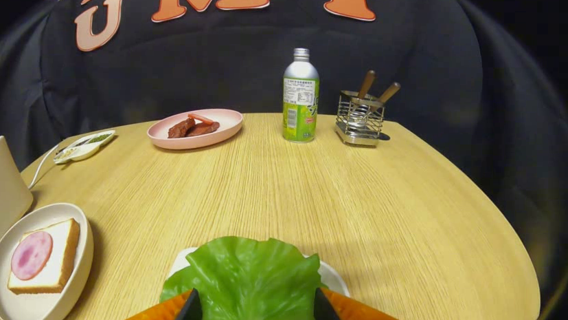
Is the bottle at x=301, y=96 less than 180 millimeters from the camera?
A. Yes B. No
B. No
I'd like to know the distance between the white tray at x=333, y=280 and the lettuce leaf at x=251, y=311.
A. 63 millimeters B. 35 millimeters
A. 63 millimeters
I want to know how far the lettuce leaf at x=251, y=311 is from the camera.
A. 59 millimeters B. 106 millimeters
B. 106 millimeters
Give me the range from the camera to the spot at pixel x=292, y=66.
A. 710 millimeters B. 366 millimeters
B. 366 millimeters
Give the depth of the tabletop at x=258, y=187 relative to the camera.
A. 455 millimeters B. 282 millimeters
B. 282 millimeters
